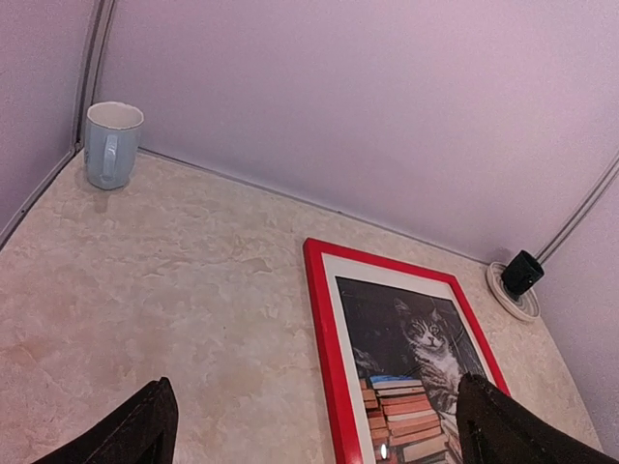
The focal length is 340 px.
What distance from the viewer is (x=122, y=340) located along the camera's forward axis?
29.8cm

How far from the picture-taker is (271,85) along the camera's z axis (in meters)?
0.533

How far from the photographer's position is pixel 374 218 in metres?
0.730

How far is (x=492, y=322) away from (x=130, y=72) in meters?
0.838

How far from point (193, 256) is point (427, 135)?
0.472 m

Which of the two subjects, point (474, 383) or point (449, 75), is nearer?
point (474, 383)

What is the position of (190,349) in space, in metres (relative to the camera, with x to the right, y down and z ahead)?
(-0.126, 0.123, 0.330)

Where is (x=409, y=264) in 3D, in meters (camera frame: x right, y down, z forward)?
(0.182, 0.058, 0.608)

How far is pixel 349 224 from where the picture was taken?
2.164 ft

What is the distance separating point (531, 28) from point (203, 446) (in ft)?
2.659

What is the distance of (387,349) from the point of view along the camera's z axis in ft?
1.431

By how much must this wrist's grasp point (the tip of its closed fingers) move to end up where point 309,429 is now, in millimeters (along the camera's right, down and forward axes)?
(-3, 154, 222)

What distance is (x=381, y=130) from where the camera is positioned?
1.974ft

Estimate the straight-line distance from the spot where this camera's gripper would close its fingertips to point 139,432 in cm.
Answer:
5.1

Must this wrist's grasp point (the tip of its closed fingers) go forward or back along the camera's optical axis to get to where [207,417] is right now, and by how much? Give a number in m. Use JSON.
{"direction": "forward", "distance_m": 0.189}

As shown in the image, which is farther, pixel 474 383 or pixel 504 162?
pixel 504 162

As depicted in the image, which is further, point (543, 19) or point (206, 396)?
point (543, 19)

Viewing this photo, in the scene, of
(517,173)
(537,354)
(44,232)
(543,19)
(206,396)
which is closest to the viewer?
(206,396)

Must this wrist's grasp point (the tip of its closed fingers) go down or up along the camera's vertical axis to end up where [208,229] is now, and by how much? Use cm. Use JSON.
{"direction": "up", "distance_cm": 5.5}

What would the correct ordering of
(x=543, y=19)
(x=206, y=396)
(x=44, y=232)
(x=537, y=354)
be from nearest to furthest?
(x=206, y=396)
(x=44, y=232)
(x=543, y=19)
(x=537, y=354)

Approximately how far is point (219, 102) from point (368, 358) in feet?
1.519

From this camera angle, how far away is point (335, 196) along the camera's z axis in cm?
68.5

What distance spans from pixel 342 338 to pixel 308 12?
48.5cm

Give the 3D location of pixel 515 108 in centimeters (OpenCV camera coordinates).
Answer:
(42.3, -25.5, 58.3)

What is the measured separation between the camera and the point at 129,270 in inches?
14.38

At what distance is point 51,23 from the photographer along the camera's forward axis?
28.7 cm

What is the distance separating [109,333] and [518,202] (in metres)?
0.864
